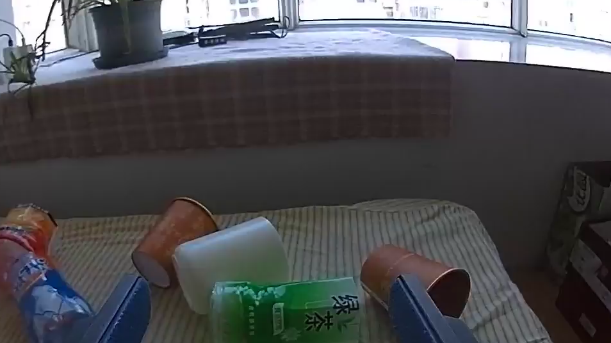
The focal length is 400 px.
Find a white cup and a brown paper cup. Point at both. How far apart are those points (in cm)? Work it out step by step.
White cup: pixel (246, 251), depth: about 35.1 cm
Brown paper cup: pixel (186, 219), depth: about 41.4 cm
Gap in the image plane: about 7.2 cm
Depth gap = 41.4 - 35.1 = 6.3 cm
Total distance = sqrt(gap in the image plane^2 + depth gap^2) = sqrt(7.2^2 + 6.3^2) = 9.6 cm
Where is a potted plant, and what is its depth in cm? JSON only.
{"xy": [125, 22], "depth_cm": 63.1}
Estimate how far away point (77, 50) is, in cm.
118.3
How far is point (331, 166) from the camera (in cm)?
61.8
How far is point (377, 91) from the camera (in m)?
0.57
